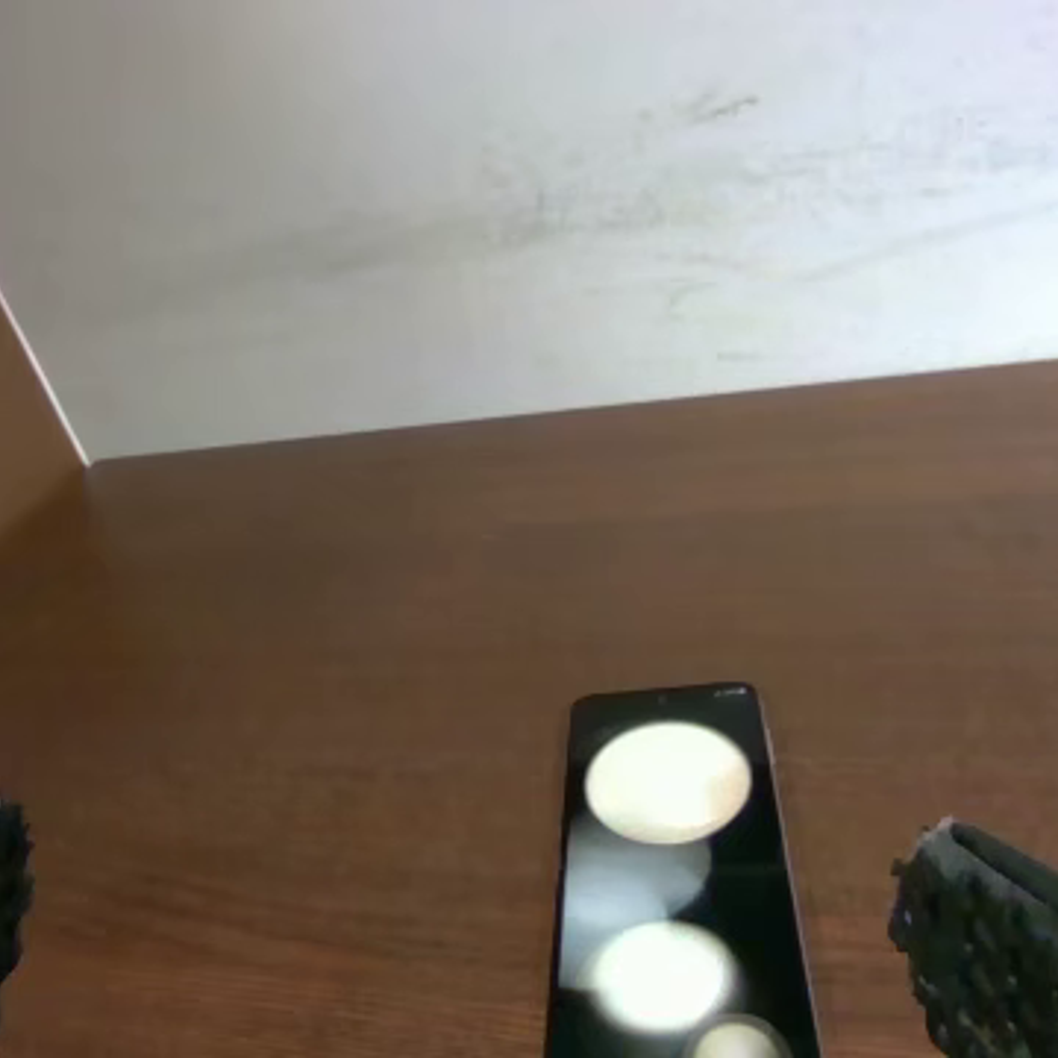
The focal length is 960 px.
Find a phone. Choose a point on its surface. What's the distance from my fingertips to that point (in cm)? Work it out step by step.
Where the fingertips would meet: pixel (474, 868), depth: about 9.5 cm
Phone: pixel (680, 968), depth: about 26.4 cm
Ahead = object depth - fingertip depth = 26.4 - 9.5 = 16.9 cm
Right of the fingertips: about 5.5 cm
Down from the fingertips: about 8.8 cm
Total distance = sqrt(ahead^2 + right^2 + down^2) = sqrt(16.9^2 + 5.5^2 + 8.8^2) = 19.8 cm
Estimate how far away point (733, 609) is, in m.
0.408
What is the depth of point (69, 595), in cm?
56.9
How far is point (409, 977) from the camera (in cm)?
28.9
